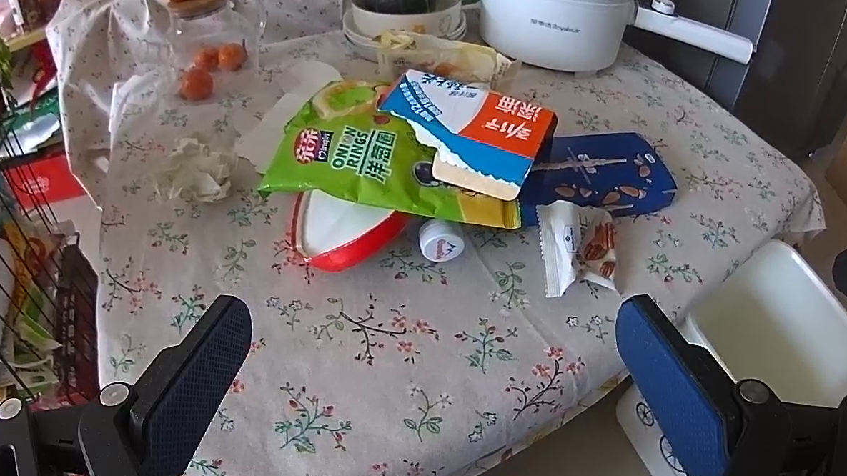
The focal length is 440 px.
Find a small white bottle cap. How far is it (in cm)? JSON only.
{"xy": [439, 244], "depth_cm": 32.5}
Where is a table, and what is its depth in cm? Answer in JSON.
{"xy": [378, 378], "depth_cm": 27.6}
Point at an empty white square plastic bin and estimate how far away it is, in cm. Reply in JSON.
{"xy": [778, 339], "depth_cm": 43.0}
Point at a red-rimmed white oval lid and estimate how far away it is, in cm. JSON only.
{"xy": [346, 228], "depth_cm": 31.4}
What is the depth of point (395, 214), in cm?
30.6
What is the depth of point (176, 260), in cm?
33.6
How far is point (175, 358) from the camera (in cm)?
7.5
